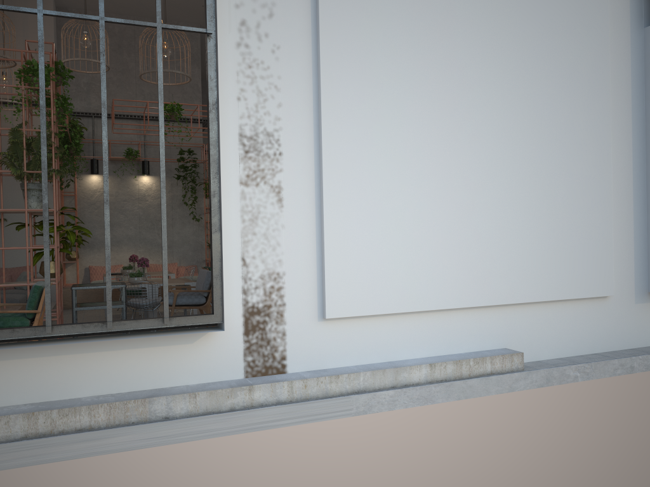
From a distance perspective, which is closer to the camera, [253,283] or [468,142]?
[253,283]

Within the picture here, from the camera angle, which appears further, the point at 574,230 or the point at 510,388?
the point at 574,230

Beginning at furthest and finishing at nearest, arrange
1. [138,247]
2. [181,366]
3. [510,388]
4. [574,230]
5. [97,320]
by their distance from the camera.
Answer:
1. [138,247]
2. [97,320]
3. [574,230]
4. [510,388]
5. [181,366]

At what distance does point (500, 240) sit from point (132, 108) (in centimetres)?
1110

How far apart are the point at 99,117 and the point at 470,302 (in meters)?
11.3

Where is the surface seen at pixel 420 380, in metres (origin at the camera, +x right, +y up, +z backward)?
(0.98, -1.40, -5.76)

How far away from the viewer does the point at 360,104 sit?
574 cm

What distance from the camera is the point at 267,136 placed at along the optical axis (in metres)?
5.45

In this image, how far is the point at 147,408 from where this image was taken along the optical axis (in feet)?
15.6

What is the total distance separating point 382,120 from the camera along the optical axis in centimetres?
583

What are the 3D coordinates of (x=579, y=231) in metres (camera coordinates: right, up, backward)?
(3.09, 0.14, -6.84)

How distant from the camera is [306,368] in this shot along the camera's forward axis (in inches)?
221

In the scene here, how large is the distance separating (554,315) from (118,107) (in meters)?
11.8

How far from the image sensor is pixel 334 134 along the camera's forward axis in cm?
563

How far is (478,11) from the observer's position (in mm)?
6289

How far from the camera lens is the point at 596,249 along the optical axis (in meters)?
6.95

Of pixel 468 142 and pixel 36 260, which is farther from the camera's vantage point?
pixel 36 260

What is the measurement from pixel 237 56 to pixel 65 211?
33.3 ft

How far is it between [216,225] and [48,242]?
1.35 m

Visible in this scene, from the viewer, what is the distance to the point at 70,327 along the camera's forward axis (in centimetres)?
456

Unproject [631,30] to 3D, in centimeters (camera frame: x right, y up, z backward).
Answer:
(397, 276, -728)

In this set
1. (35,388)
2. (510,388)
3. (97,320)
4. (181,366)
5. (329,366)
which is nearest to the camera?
(35,388)

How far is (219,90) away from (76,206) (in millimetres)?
9640
